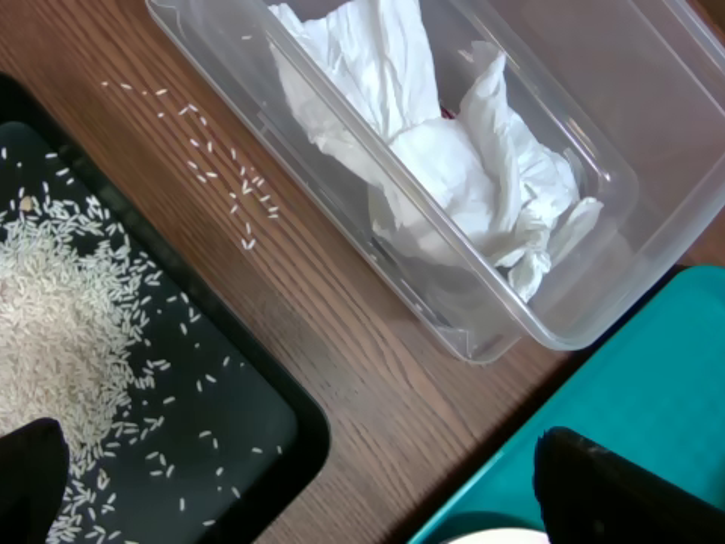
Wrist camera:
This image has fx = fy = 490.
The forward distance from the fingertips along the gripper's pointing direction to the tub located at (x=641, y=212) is 24.5 cm.
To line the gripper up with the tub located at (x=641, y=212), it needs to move 22.9 cm right.
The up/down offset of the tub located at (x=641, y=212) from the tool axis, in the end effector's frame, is 3.5 cm down.
